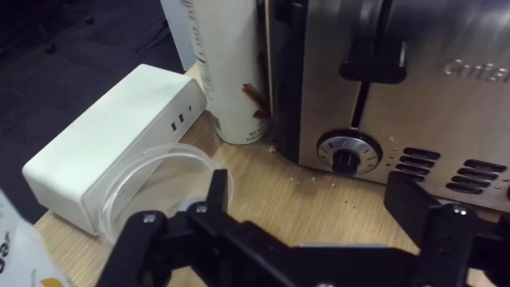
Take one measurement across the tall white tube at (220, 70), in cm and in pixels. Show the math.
Actual size ≈ 5.3 cm
Edges: (200, 73), (259, 67)
Size in pixels = √((259 − 200)² + (73 − 67)²) = 59 px
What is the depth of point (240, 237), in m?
0.091
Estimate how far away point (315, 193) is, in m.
0.276
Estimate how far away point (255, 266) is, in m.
0.081
